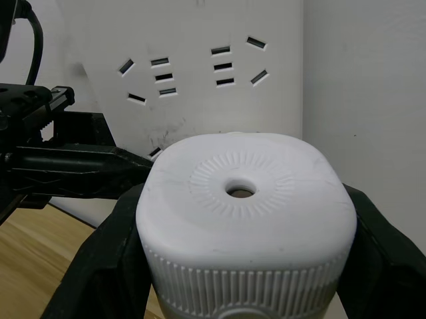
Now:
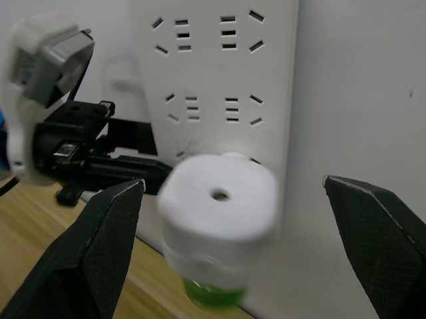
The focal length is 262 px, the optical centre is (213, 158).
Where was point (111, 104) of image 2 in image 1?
[68, 89]
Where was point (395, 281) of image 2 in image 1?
on the gripper
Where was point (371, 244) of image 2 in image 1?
on the gripper
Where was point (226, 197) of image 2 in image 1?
moved
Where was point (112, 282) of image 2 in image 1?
on the gripper
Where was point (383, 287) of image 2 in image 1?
on the gripper
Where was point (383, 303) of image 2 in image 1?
on the gripper
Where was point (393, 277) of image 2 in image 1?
on the gripper
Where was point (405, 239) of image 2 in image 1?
on the gripper
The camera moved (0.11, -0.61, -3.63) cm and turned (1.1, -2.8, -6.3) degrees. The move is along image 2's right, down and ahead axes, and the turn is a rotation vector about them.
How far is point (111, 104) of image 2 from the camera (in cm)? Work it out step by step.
Same point in image 1: (68, 89)
Lens distortion: small
Without the rotation = (68, 89) rotated by (-1.1, 2.8, 6.3) degrees = (93, 82)
Parallax in y = 82 - 104 = -22 px
Pixels from centre = 82 - 158 = -76 px
Depth = (focal length * move down - pixels from centre * move ahead) / parallax = (262 * (-0.61) - (-76) * (-3.63)) / (-22) = (-159.82 - 275.88) / (-22) = -435.7 / (-22) = 19.8 cm
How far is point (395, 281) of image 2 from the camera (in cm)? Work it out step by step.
Same point in image 1: it moves with the camera, so can't triangulate
Depth: about 6.4 cm
